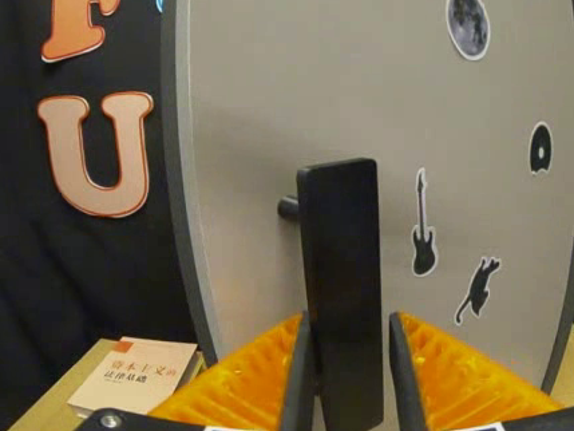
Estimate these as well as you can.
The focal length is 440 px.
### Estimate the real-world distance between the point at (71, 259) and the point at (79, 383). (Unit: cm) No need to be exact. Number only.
34

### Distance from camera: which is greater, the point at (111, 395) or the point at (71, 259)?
point at (71, 259)

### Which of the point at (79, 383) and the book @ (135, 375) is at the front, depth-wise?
book @ (135, 375)

